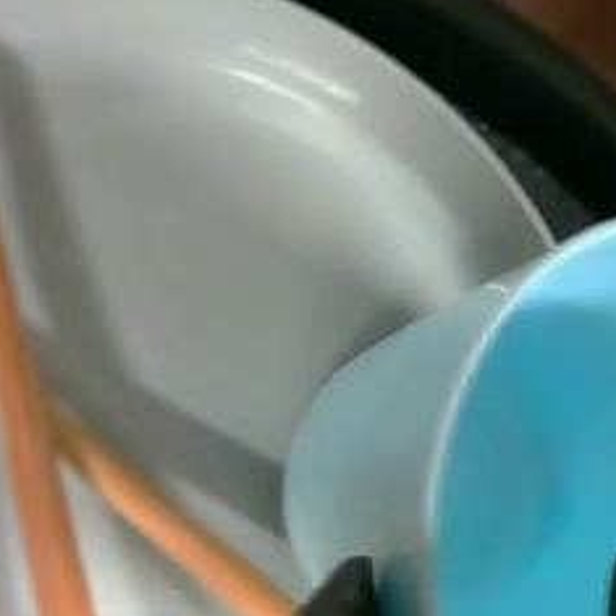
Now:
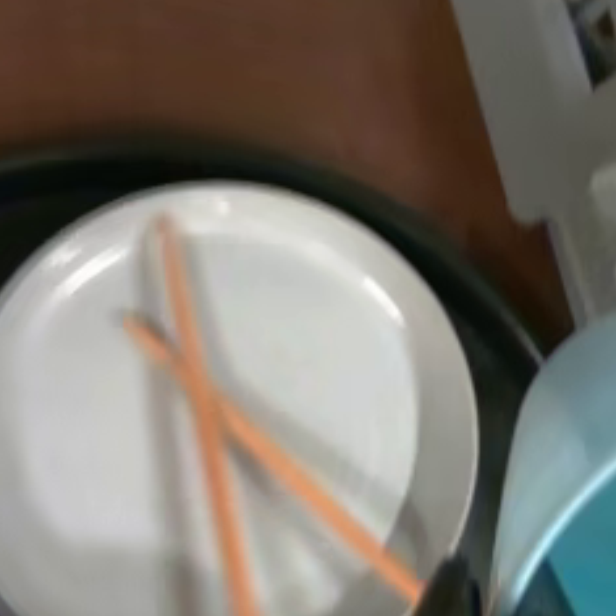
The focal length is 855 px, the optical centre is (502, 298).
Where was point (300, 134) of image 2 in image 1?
out of view
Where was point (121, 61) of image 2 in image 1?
out of view
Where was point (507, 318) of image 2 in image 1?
out of view
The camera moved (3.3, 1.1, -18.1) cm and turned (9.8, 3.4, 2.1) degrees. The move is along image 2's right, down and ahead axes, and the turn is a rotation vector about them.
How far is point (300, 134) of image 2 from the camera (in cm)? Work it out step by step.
Same point in image 1: out of view, so can't triangulate
Depth ≈ 38.5 cm
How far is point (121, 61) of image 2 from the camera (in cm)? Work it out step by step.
Same point in image 1: out of view, so can't triangulate
Depth ≈ 35.4 cm
